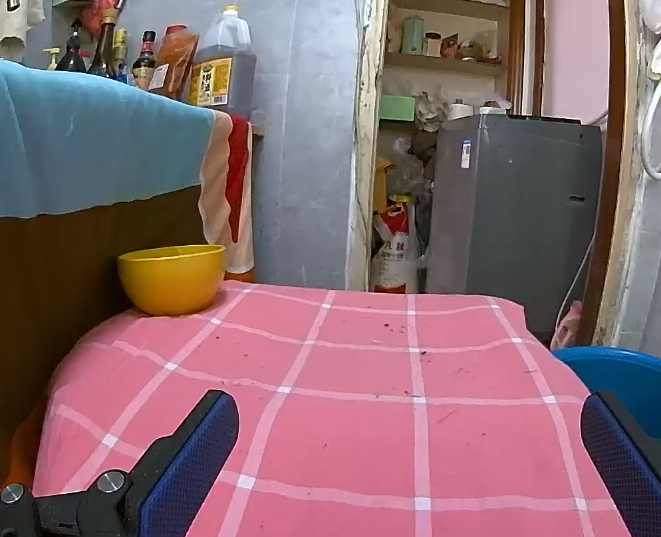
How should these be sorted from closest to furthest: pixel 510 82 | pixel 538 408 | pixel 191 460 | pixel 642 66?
pixel 191 460, pixel 538 408, pixel 642 66, pixel 510 82

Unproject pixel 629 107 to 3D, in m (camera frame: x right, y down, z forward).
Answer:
(0.754, -0.436, 0.789)

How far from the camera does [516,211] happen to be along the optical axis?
1.21 meters

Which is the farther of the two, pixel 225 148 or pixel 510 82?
pixel 510 82

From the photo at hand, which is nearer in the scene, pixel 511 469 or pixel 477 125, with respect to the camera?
pixel 511 469

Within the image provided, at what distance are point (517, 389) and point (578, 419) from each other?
58mm

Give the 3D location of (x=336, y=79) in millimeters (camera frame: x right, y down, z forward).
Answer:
(-1, -410, 823)

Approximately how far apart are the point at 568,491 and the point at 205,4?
3.506ft

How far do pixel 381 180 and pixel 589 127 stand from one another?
920 mm

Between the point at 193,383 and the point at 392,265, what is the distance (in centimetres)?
155.0

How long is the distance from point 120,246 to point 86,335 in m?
0.11

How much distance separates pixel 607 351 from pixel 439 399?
40.9 centimetres

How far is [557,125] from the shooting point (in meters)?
1.14

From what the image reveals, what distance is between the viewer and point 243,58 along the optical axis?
678 mm

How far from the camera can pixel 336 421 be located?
0.879 feet

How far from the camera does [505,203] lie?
3.965 feet

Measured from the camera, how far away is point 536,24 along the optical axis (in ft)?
5.35

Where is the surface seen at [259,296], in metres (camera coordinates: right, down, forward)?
(-0.089, 0.034, 0.506)

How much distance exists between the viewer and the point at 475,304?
480mm

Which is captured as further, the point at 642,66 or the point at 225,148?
the point at 642,66

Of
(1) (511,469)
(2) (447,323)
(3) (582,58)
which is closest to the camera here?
(1) (511,469)

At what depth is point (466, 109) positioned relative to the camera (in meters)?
1.92

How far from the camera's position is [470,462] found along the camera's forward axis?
22.5 centimetres
